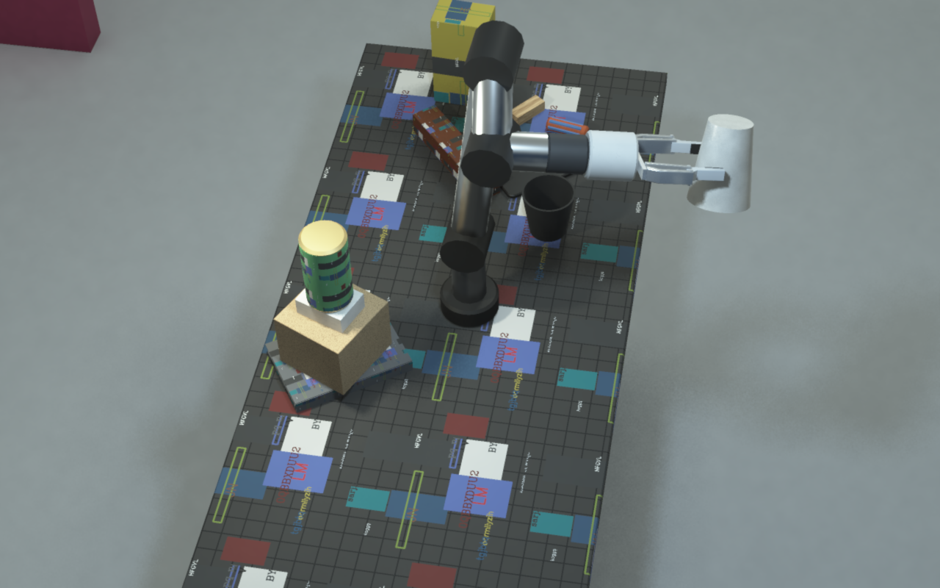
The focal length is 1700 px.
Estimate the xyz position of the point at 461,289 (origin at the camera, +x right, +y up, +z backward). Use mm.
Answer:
(-12, 7, -2473)

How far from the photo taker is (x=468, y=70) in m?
2.144

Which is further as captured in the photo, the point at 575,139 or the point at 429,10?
the point at 429,10

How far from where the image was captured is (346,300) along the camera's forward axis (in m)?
2.341

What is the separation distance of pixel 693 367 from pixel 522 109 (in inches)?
28.43

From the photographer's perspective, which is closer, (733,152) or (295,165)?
(733,152)

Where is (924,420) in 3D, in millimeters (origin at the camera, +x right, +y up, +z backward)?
(847, -234, -3155)

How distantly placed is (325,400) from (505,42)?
598 millimetres

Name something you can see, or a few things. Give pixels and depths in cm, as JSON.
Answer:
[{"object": "box", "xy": [332, 346], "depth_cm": 234.3}, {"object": "screwdriver", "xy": [565, 126], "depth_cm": 276.5}]

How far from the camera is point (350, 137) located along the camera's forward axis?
2.790 m

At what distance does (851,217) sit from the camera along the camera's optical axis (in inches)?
138.16

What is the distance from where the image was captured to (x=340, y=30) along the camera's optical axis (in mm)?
3952

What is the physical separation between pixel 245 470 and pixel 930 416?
4.678ft

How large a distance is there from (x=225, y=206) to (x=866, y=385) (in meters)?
1.364

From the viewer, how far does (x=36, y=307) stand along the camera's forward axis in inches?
133.61

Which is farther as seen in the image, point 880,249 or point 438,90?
point 880,249

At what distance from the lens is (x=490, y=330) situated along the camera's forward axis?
2504 millimetres

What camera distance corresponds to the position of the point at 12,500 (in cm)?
308.0
